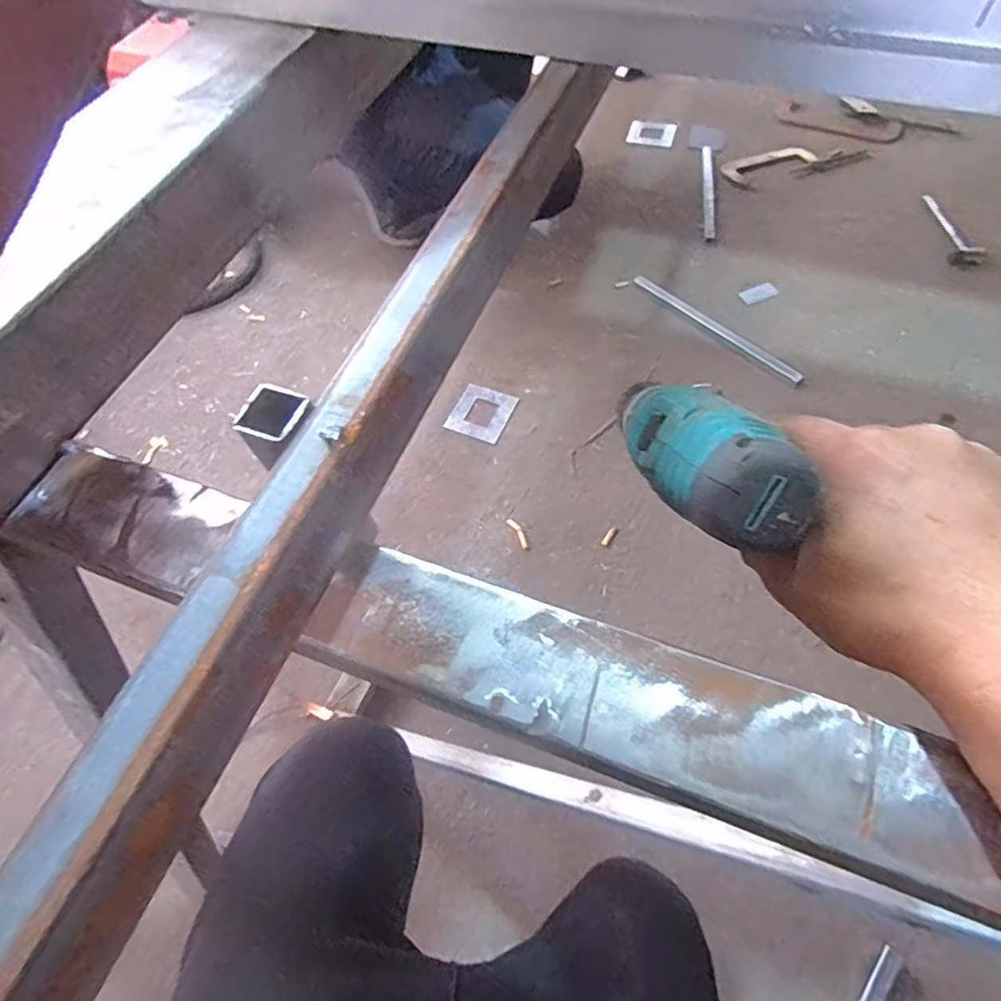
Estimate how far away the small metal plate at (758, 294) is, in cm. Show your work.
Endpoints: (740, 300), (776, 288)
Real size: about 8.2 cm
Size in the image = sqrt((776 - 740)^2 + (300 - 288)^2) = 38 px
Focal length: about 610 px
Depth = focal length * real size / size in the image = 610 * 8.2 / 38 = 131.6 cm
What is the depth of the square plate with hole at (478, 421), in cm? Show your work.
Endpoints: (455, 405), (508, 423)
Real size: about 11.0 cm
Size in the image = sqrt((508 - 455)^2 + (423 - 405)^2) = 56 px
Depth = focal length * real size / size in the image = 610 * 11.0 / 56 = 119.8 cm
